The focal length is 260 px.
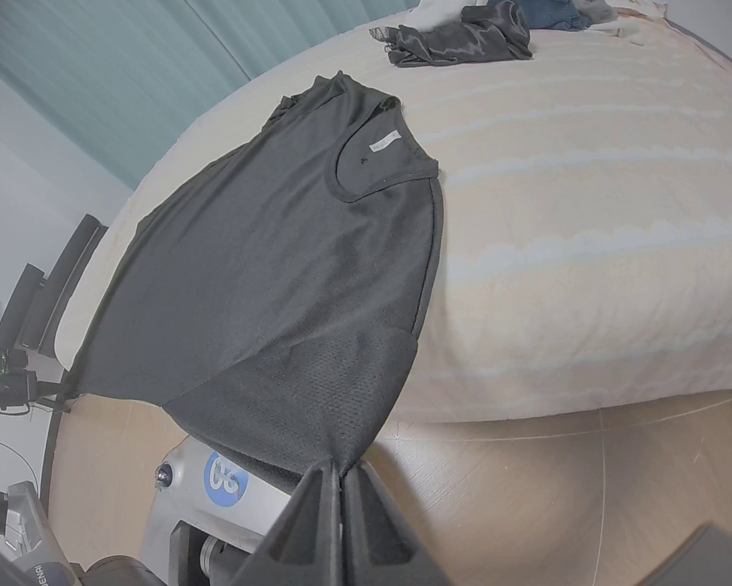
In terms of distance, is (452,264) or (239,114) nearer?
(452,264)

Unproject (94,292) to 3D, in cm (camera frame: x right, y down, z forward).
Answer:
(-67.5, -2.3, 46.1)

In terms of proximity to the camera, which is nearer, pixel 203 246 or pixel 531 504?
pixel 203 246

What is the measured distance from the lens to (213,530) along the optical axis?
0.26m

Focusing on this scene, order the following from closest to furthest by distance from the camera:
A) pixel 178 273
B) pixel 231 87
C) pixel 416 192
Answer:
pixel 416 192, pixel 178 273, pixel 231 87

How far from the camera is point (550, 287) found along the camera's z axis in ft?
0.44

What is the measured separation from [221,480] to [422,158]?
1.525 ft

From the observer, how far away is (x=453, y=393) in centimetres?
19.0

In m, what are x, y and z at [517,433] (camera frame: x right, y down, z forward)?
(0.281, 0.243, 0.409)

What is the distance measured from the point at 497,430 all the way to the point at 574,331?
1.277 ft

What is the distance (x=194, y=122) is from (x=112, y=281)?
1346 millimetres

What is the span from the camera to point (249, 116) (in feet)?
1.83

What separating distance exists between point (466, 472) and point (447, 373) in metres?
0.42

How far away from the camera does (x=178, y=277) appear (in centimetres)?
27.3

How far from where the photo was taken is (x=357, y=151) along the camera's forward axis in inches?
10.07

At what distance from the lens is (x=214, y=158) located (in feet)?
1.58

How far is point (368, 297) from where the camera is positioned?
14.9 centimetres

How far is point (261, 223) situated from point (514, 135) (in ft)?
0.80

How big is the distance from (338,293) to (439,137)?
0.18 meters

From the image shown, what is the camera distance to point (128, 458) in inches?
28.35

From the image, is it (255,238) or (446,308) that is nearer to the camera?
(446,308)

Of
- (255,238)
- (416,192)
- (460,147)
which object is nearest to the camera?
(416,192)

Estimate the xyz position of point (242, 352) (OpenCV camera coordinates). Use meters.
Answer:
(-0.089, 0.042, 0.175)
